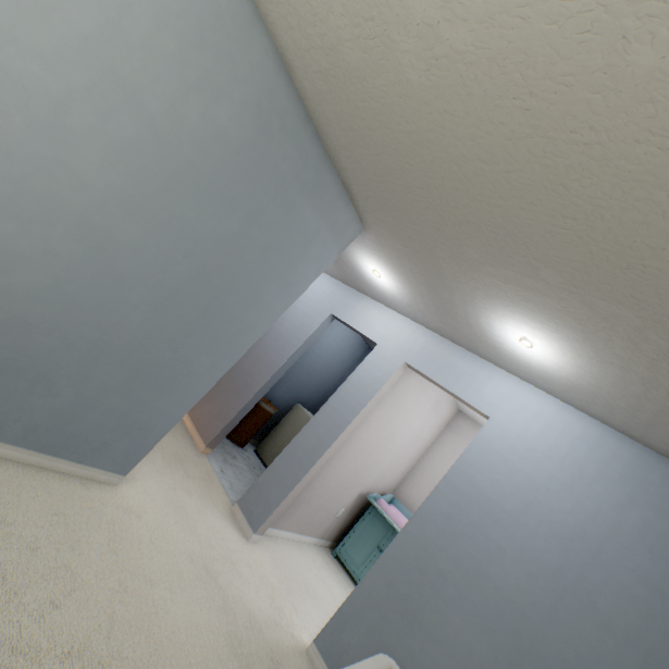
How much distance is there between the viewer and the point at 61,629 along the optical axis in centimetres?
140

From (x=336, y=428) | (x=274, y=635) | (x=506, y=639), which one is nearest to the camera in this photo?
(x=506, y=639)

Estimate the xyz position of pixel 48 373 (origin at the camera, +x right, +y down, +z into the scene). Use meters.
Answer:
(-1.47, 0.20, 1.81)

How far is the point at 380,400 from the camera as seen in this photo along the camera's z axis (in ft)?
11.9

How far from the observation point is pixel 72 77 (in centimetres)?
139

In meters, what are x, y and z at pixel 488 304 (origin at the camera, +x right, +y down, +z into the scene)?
(0.99, -0.20, 2.23)

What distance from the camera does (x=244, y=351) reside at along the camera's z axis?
2.50 metres

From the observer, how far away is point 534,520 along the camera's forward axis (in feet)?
7.42

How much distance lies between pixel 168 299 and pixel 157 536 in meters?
1.51

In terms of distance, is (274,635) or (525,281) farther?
(274,635)

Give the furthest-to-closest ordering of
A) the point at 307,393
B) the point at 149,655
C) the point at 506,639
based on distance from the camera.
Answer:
1. the point at 307,393
2. the point at 506,639
3. the point at 149,655

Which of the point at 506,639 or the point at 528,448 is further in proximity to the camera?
the point at 528,448

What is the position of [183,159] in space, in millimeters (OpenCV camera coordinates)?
(-760, -883, 1746)

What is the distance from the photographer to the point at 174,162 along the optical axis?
1.73m

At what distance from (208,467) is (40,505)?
1936mm

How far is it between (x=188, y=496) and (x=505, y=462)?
2.50m

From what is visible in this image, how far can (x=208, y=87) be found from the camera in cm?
168

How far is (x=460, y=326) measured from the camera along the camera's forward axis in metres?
2.81

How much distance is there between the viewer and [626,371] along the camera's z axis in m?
1.79

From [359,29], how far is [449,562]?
9.73ft

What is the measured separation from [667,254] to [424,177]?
1022mm

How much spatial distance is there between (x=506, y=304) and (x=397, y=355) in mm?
1418

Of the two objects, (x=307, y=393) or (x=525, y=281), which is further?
(x=307, y=393)
